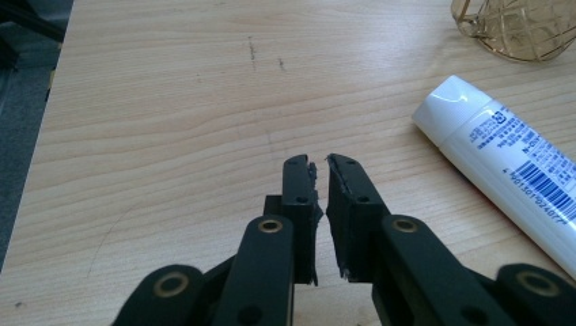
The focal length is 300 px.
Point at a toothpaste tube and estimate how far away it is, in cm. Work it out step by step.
Pixel: (510, 169)
Opposite edges: (491, 199), (546, 141)
Apparent size = sqrt((546 - 491)^2 + (199 - 141)^2) = 80 px
Real size: about 3.9 cm
Depth = focal length * real size / apparent size = 300 * 3.9 / 80 = 14.6 cm
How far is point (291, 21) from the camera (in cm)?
25.9
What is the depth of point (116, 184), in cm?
17.5
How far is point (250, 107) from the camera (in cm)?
20.6
